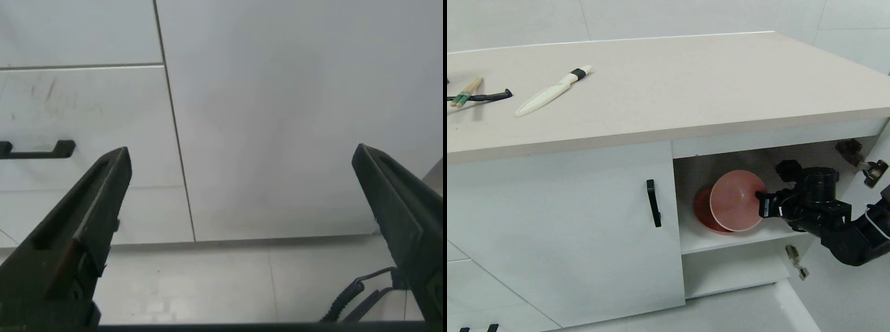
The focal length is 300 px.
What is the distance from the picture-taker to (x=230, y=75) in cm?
32.0

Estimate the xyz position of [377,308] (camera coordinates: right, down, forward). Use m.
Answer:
(0.357, 0.328, 0.677)

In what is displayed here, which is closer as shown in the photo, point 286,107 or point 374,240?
point 286,107

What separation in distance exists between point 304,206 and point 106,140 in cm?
37.3

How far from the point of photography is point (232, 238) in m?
0.654

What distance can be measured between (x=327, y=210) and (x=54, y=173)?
0.484 metres

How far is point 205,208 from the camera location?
0.541 meters

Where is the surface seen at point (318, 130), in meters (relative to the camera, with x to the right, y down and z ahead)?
(0.129, -0.047, 0.398)

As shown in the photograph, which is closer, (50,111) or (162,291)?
(50,111)

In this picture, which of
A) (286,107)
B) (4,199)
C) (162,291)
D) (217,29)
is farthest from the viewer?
(162,291)

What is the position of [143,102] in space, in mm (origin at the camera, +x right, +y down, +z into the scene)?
(-89, -72, 339)

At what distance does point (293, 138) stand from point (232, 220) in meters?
0.245

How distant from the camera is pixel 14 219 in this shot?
540 mm

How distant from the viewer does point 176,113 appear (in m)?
0.356

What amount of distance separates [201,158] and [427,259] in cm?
35.7

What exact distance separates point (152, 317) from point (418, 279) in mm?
676

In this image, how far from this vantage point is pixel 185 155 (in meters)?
0.419

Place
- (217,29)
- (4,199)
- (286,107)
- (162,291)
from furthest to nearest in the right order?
(162,291) > (4,199) > (286,107) > (217,29)

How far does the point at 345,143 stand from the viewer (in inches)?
16.72

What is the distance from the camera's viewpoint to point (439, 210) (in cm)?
8.7

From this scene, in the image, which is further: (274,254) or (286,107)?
(274,254)

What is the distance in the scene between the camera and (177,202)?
51.7cm

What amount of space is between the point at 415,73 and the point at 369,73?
0.056 metres
